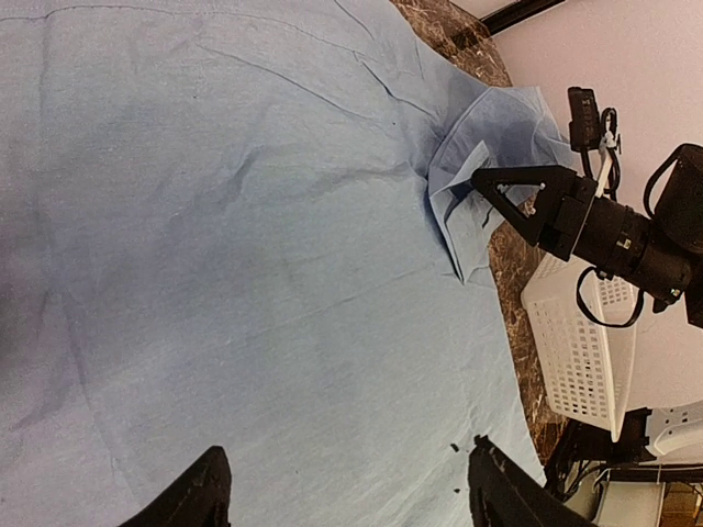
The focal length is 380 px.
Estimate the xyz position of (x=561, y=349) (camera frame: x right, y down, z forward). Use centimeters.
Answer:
(25.9, 10.0, 38.4)

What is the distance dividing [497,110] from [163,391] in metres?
0.376

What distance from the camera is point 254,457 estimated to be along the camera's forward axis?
0.582ft

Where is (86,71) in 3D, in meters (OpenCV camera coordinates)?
(-0.128, -0.096, 0.141)

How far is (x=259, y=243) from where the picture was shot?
20.1 centimetres

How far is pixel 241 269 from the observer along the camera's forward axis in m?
0.191

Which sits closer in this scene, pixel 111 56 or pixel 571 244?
pixel 111 56

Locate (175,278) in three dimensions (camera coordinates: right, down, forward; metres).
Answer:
(-0.079, 0.006, 0.167)

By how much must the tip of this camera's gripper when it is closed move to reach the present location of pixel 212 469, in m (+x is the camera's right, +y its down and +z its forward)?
(-0.034, -0.004, -0.014)

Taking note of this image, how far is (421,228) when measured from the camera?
0.975 ft

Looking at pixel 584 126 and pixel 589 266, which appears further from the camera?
pixel 589 266

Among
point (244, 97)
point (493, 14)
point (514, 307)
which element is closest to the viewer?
point (244, 97)

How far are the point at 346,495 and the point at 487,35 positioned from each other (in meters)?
0.713

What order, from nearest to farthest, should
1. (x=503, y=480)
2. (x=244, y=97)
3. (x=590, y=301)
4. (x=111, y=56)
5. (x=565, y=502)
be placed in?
(x=503, y=480), (x=111, y=56), (x=244, y=97), (x=590, y=301), (x=565, y=502)

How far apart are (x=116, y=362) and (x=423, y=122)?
0.307 meters

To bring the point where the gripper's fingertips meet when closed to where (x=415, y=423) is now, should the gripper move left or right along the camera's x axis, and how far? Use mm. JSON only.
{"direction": "right", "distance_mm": 52}

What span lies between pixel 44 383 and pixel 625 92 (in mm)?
816

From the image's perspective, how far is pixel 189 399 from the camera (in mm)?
162

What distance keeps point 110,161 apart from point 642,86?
2.495 ft

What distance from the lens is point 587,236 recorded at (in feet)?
0.821

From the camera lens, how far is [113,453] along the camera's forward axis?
0.434 ft

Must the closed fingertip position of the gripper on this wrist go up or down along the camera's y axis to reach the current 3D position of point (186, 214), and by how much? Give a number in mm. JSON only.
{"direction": "up", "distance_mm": 79}

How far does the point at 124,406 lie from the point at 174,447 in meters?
0.031

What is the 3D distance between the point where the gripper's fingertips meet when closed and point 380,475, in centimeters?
16.7

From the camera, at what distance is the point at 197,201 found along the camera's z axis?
0.591 ft

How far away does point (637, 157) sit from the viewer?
0.508 m

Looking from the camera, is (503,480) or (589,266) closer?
(503,480)
